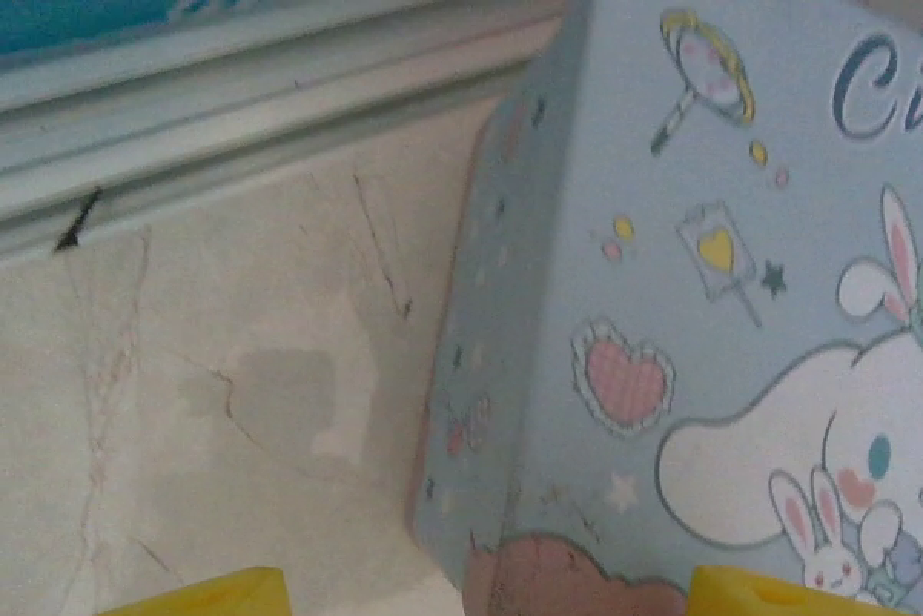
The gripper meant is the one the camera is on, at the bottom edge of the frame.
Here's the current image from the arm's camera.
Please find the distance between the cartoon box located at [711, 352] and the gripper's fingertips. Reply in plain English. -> Estimated at 0.054 m.
